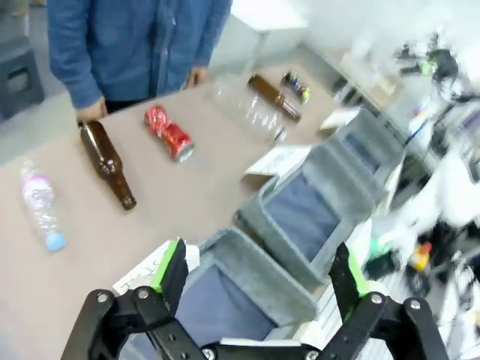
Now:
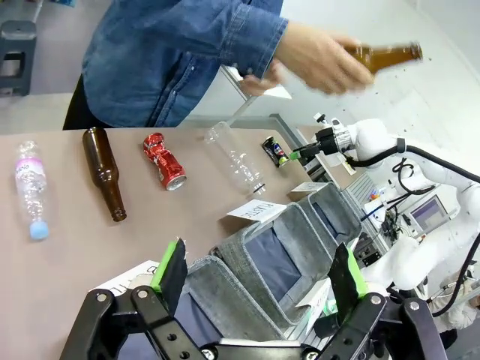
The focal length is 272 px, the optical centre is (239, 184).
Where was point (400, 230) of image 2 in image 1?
[449, 147]
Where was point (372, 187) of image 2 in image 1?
[414, 102]
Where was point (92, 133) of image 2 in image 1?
[88, 129]
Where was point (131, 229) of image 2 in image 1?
[144, 213]
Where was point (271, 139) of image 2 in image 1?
[288, 75]
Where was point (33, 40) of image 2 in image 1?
[30, 52]
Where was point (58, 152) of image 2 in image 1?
[59, 158]
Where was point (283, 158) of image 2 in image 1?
[306, 93]
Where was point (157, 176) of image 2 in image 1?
[165, 150]
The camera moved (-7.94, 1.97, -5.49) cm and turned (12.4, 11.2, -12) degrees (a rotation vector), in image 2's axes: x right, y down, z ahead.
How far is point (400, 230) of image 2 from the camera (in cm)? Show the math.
Same point in image 1: (449, 147)
Lens distortion: too large to triangulate
Depth by eye ≈ 226.0 cm
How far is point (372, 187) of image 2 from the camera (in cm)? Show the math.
Same point in image 1: (414, 102)
Lens distortion: too large to triangulate
Depth by eye ≈ 254.5 cm
